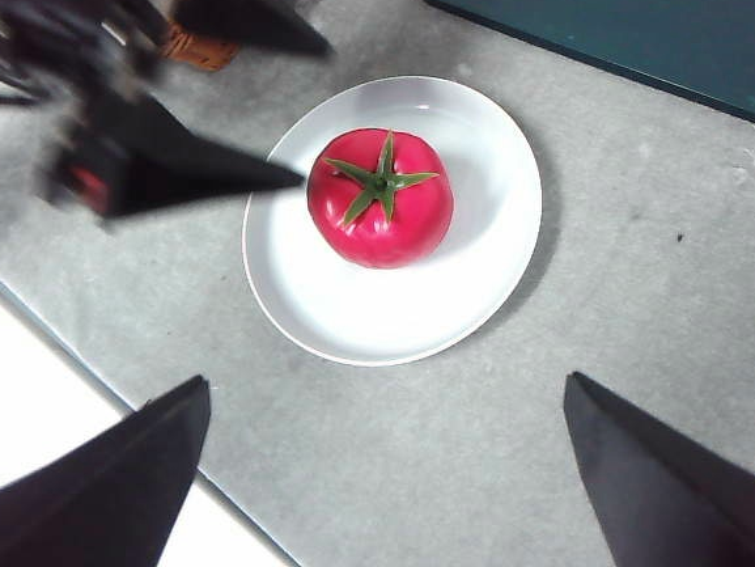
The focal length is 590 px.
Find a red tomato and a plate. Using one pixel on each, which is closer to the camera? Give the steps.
Red tomato: pixel (378, 186), depth ≈ 30.2 cm
Plate: pixel (355, 314), depth ≈ 35.1 cm
Compare the depths: 30.2 < 35.1
Closer: red tomato
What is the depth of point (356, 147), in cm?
31.8
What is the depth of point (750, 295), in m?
0.294
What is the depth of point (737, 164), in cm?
31.7
